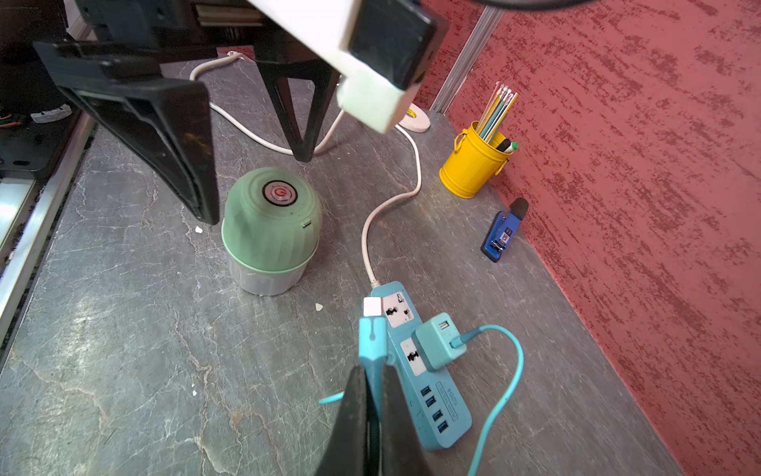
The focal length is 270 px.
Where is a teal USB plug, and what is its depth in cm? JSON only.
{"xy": [434, 334], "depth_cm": 26.3}
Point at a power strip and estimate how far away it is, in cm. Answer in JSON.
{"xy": [442, 420], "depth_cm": 25.9}
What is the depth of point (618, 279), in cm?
45.7
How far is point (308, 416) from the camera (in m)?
0.244
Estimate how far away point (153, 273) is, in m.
0.261
